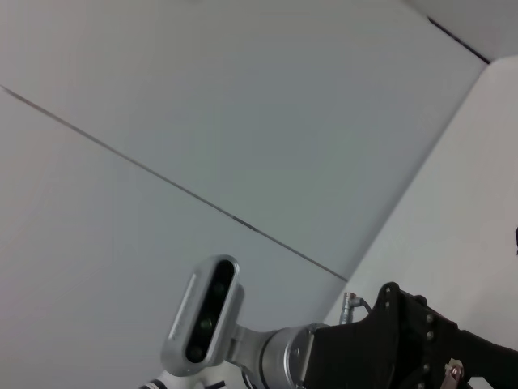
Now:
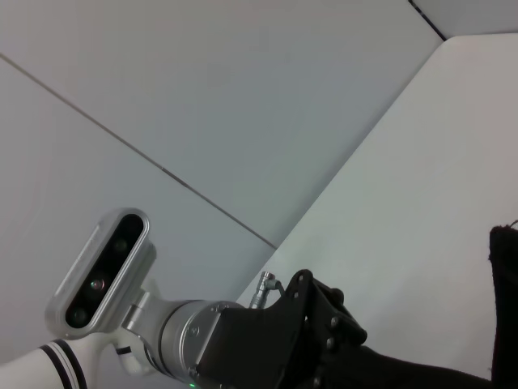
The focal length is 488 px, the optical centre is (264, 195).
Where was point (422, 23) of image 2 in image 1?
[463, 50]
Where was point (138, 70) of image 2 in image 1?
[204, 130]
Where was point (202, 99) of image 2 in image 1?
[262, 148]
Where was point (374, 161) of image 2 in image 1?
[433, 186]
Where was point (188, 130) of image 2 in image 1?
[253, 178]
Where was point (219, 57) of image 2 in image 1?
[274, 109]
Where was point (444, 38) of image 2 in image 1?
[488, 61]
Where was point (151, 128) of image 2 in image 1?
[220, 179]
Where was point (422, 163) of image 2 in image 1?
[480, 182]
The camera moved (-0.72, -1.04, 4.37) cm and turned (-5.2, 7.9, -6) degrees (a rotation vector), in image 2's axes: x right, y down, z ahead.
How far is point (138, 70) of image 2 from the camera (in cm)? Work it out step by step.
Same point in image 1: (204, 130)
Lens distortion: small
Corrected for the turn = (204, 130) rotated by (5.2, -7.9, 6) degrees = (142, 72)
Disparity in x = 142 - 138 = 4 px, too small to triangulate
Estimated depth ≈ 62.0 cm
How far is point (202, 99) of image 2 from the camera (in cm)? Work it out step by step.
Same point in image 1: (262, 148)
Lens distortion: small
Corrected for the turn = (262, 148) rotated by (5.2, -7.9, 6) degrees = (201, 99)
Disparity in x = 201 - 202 = -1 px, too small to triangulate
Estimated depth ≈ 65.4 cm
